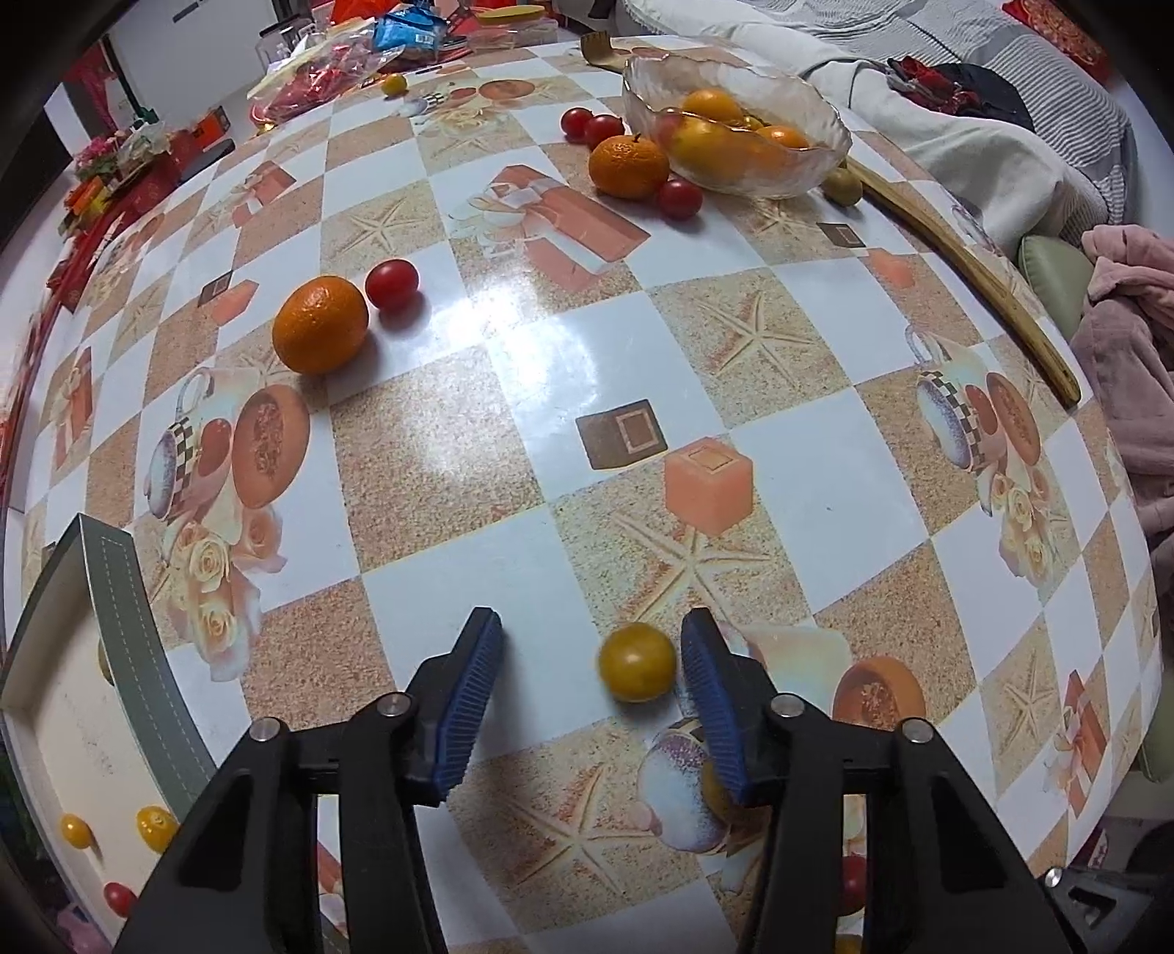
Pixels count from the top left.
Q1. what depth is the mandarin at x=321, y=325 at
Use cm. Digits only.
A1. 12.6

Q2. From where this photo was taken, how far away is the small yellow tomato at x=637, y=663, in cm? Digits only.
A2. 11.1

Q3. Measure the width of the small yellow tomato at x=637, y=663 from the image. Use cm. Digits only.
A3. 2.2

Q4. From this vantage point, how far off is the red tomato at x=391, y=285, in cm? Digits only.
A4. 14.5

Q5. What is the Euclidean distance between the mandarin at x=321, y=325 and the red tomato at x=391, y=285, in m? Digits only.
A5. 0.033

